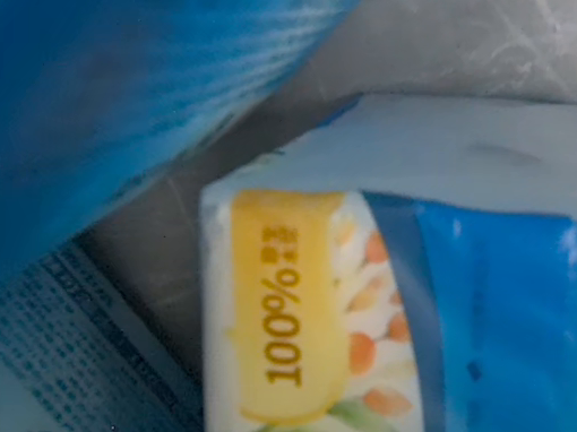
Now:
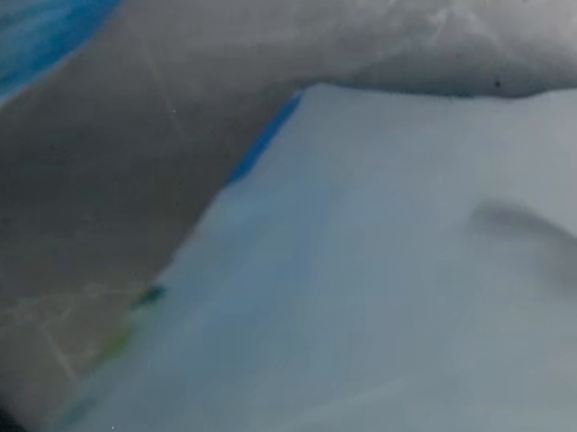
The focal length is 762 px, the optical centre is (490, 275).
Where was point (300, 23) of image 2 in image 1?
[428, 69]
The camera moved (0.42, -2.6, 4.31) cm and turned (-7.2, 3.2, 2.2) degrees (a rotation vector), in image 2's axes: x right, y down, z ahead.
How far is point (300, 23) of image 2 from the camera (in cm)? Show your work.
Same point in image 1: (428, 69)
Lens distortion: small, but non-square pixels can throw off triangulation
Estimated depth: about 11.6 cm
